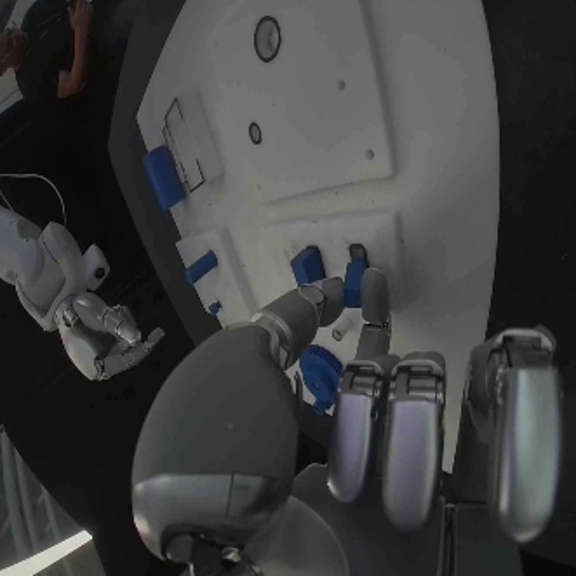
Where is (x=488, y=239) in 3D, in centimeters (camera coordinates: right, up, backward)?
(9.3, 2.2, -8.6)

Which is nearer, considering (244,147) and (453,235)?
(453,235)

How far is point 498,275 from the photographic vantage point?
9.1cm

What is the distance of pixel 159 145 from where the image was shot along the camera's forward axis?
282 mm

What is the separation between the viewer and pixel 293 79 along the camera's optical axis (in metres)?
0.116

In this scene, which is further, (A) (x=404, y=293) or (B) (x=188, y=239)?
(B) (x=188, y=239)

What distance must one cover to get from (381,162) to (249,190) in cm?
12.3

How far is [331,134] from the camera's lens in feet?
0.382

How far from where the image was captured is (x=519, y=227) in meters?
0.075

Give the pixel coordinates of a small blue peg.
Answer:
(355, 281)

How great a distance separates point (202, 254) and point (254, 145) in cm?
17.0

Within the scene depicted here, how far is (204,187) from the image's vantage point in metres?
0.249

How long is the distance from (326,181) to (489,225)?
0.088 m

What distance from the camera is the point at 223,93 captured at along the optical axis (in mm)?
155

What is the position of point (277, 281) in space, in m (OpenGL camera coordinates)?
(-0.010, 0.005, -0.215)

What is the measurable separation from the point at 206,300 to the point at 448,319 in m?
0.333

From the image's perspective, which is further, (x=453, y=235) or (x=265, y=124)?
(x=265, y=124)

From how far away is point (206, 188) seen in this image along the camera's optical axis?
0.815 feet
